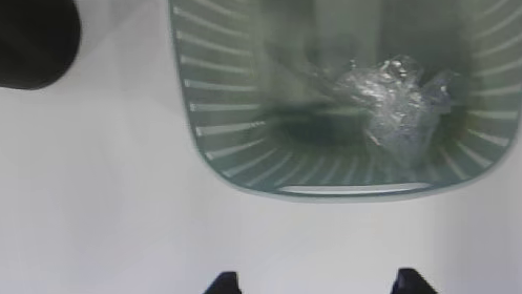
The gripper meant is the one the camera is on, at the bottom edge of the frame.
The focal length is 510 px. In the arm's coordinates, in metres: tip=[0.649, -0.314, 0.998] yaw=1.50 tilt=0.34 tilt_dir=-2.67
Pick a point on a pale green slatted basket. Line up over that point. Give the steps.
Pale green slatted basket: at (194, 102)
Going straight down, the gripper lands at: (353, 199)
Offset right in the picture ≈ -0.076 m
Offset up in the picture ≈ 0.044 m
Picture right, in the arm's axes = (cos(yaw), sin(yaw)) = (cos(1.50), sin(1.50)) = (0.071, 0.997)
Picture up, in the arm's axes = (-sin(yaw), cos(yaw)) = (-0.997, 0.071)
Move = offset right × picture right + offset up × picture up = -0.076 × (0.071, 0.997) + 0.044 × (-0.997, 0.071) = (-0.049, -0.073) m
New position = tip + move = (0.649, -0.314) + (-0.049, -0.073) = (0.600, -0.387) m
Distance to move = √((-0.049)² + (-0.073)²) = 0.088 m
Lined up to begin with (within 0.02 m)? 0.088 ≥ 0.02, so no
